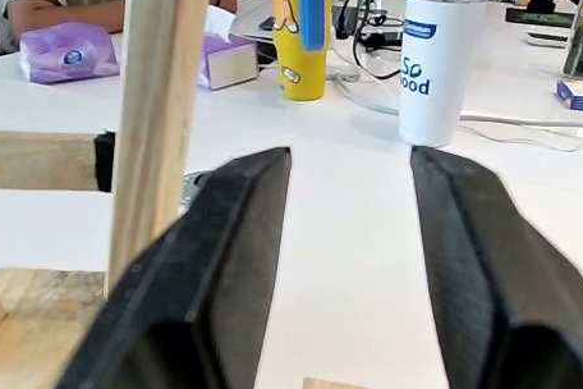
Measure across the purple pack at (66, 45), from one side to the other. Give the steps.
Actual span ≈ 9.2 cm
Edge pixels: (63, 23), (71, 81)
Apparent span = √((71 − 63)² + (81 − 23)²) = 59 px
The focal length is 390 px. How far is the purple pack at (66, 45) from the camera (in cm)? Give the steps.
Depth = focal length × actual span / apparent span = 390 × 9.2 / 59 = 60.8 cm
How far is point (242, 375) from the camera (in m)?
0.06
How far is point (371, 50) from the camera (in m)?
0.81
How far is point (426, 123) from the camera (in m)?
0.45
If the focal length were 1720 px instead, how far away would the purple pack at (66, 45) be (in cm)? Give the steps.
Depth = focal length × actual span / apparent span = 1720 × 9.2 / 59 = 268.2 cm
